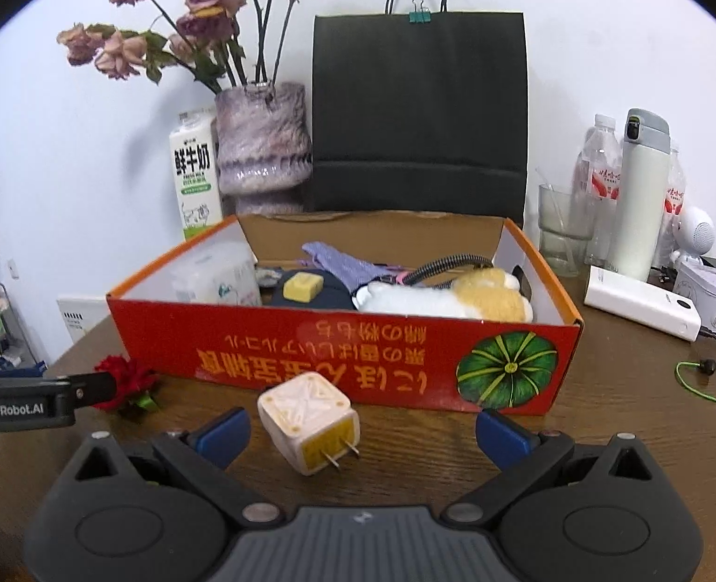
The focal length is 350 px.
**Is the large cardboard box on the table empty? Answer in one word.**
No

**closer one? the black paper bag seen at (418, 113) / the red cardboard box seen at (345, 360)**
red cardboard box

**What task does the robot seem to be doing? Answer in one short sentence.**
The robot seems to be reaching to pick up the plug adapter from the table.

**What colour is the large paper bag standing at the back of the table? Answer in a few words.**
Black

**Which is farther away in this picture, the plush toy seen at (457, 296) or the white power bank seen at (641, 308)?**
white power bank

